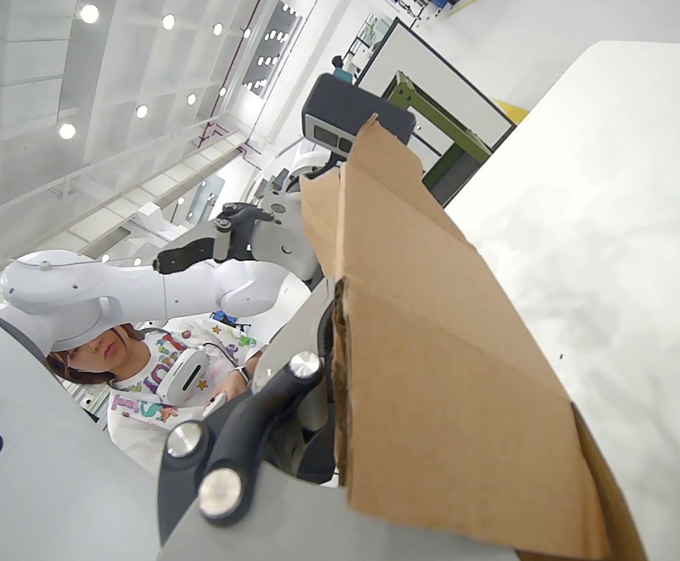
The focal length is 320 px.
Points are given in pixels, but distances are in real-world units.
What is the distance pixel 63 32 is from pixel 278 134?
3126 mm

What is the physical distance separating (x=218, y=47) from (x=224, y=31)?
27.3 cm

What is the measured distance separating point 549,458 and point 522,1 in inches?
119.65

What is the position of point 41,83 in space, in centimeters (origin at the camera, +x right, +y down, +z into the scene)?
(-356.2, -233.6, 349.4)

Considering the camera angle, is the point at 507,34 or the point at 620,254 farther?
the point at 507,34

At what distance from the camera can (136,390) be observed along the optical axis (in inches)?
31.33

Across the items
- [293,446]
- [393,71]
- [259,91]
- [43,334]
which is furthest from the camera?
[259,91]

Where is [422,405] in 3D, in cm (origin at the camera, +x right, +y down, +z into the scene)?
(1.5, 2.2, 5.6)

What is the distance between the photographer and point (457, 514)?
0.050m

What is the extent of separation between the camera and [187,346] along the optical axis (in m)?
0.870

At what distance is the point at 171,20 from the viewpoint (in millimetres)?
4163

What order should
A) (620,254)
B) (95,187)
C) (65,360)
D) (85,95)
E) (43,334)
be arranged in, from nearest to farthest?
(620,254)
(43,334)
(65,360)
(85,95)
(95,187)

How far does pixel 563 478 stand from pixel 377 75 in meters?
1.544

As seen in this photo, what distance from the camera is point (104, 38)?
3.590 meters

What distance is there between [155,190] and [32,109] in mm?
1874

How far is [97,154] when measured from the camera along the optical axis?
4.469 metres

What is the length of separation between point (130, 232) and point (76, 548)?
5624 millimetres

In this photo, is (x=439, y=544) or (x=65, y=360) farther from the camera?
(x=65, y=360)

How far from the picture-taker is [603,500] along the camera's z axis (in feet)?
0.208

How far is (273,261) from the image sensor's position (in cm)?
25.0

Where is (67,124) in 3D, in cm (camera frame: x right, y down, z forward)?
(-356.1, -202.9, 395.6)

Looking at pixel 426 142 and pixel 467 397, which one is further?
pixel 426 142

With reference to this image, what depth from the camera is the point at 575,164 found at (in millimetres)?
330
